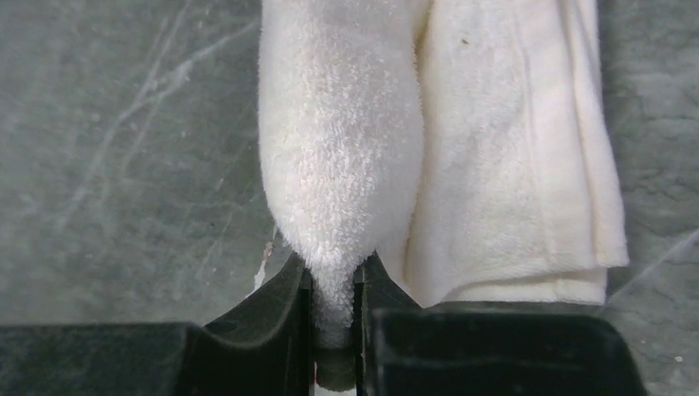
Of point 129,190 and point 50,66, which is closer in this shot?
point 129,190

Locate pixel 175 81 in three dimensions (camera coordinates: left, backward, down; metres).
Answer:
(0.112, -0.268, -0.075)

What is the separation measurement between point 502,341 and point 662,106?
0.152m

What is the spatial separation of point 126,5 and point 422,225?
284mm

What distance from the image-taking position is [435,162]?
164 millimetres

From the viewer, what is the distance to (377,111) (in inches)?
5.09

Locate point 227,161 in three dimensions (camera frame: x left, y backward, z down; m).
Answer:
(0.070, -0.238, -0.021)

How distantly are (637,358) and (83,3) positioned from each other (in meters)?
0.426

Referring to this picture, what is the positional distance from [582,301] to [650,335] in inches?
0.90

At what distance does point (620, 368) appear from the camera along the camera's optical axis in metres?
0.031

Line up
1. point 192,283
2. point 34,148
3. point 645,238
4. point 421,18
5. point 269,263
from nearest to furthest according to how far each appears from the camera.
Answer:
point 645,238 → point 421,18 → point 269,263 → point 192,283 → point 34,148

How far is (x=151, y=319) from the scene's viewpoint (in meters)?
0.256

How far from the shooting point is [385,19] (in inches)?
5.57

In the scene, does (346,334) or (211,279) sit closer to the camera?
(346,334)

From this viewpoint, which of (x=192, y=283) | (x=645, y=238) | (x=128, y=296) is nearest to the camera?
(x=645, y=238)

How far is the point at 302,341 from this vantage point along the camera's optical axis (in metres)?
0.087

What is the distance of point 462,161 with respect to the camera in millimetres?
159

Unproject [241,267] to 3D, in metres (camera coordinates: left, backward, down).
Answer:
(0.059, -0.225, 0.038)

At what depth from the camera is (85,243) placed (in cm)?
29.9

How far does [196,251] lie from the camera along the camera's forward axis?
243mm

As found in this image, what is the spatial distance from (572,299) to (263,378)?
0.423ft
